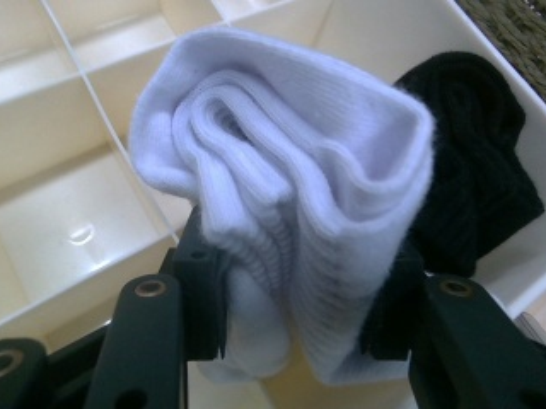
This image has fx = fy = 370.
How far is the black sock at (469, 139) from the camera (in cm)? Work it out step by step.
Actual size: about 6.6 cm
Edge pixels: (461, 52), (480, 257)
Size in pixels = sqrt((480 - 461)^2 + (257 - 52)^2) = 206 px
Depth = focal length * actual size / size in pixels = 370 * 6.6 / 206 = 11.9 cm
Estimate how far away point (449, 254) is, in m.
0.106
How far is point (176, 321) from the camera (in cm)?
6.1
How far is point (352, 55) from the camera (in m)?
0.172
